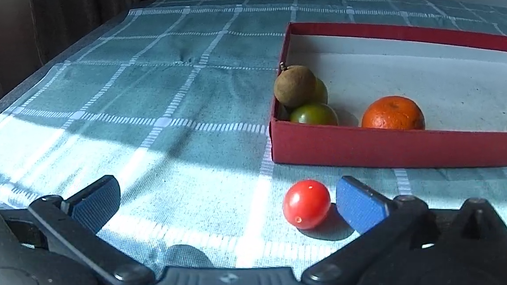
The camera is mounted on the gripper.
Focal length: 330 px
Input: If I tell a helper to swap the red cherry tomato located at 306,201 with the orange located at 387,111, in which direction would they carry the red cherry tomato located at 306,201 across the image, right or left?
Output: right
Input: Scanning the photo from top to bottom, do you reach the red cherry tomato located at 306,201 after the brown round fruit located at 294,87?
Output: yes
Input: Once the image is turned upside down by a half-turn rotation, is the brown round fruit located at 294,87 on the right or left of the orange located at 387,111?
Output: right
